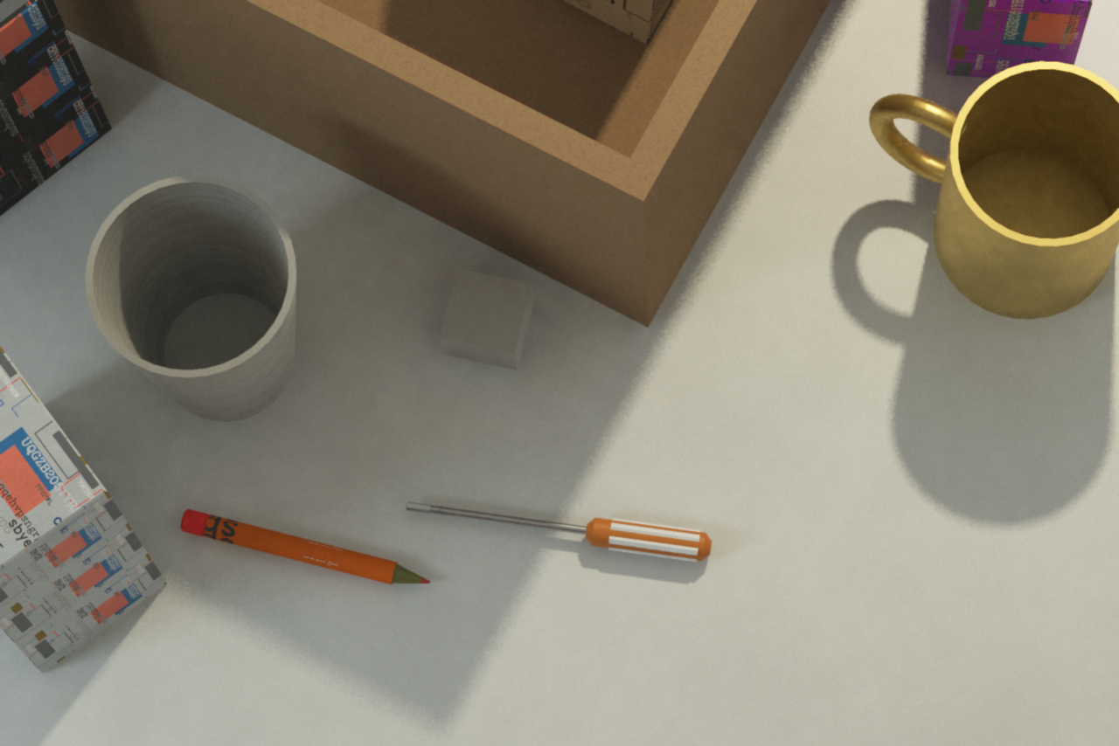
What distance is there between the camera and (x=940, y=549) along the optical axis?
1497mm

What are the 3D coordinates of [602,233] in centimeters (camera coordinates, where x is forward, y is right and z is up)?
(143.1, 1.7, 5.5)

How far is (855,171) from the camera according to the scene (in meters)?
1.54

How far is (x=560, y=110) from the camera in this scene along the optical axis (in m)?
1.55

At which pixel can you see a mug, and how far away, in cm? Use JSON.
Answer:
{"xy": [1024, 181], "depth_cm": 153.3}

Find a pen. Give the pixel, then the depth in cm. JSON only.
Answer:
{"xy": [297, 549], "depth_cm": 149.6}

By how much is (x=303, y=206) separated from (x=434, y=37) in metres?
0.09

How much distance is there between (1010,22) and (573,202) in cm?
20.7

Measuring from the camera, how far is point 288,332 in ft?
4.75

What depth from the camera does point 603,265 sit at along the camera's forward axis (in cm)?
147.2

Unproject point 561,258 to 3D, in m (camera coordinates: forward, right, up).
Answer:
(1.495, 0.001, 0.047)

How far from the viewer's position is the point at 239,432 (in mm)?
1520

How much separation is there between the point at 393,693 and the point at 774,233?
0.823 feet

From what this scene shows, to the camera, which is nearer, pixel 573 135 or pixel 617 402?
pixel 573 135

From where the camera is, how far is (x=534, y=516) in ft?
4.94

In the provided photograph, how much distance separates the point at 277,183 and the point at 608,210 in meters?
0.20

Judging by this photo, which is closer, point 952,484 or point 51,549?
point 51,549

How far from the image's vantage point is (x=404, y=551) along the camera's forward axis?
1504mm
